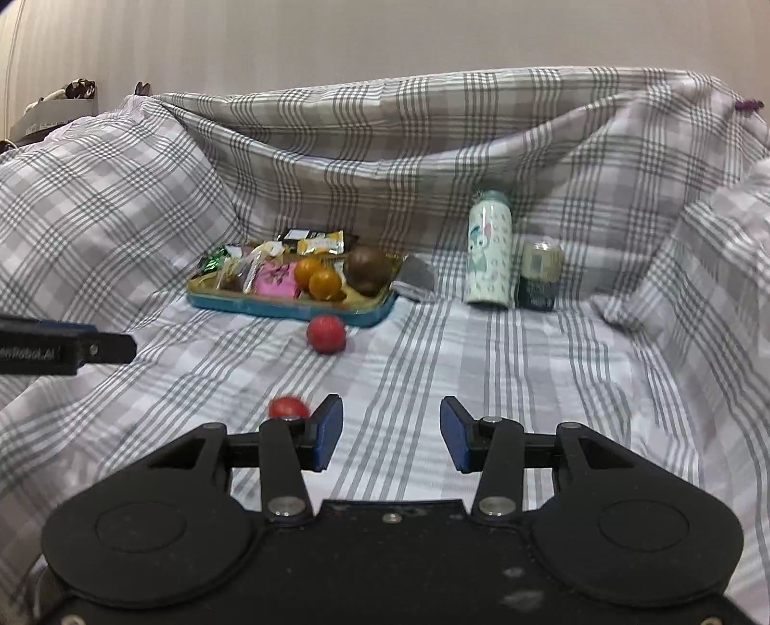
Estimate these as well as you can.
Which direction, left or right in the image, do you nudge the red fruit @ (326, 333) to move it nearer the white patterned bottle @ (490, 250)?

right

Suppose the brown round fruit @ (368, 269) gets towed away from the white patterned bottle @ (490, 250). Which side of the brown round fruit @ (368, 269) is at the back, right or left?

right

